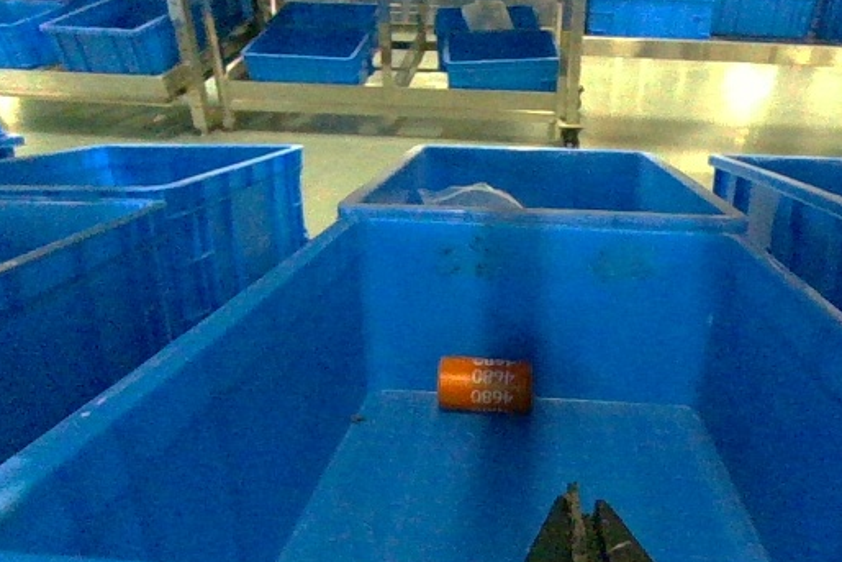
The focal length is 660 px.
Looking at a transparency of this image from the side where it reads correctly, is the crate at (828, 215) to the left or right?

right

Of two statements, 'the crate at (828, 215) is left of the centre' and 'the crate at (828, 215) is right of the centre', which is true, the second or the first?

the second

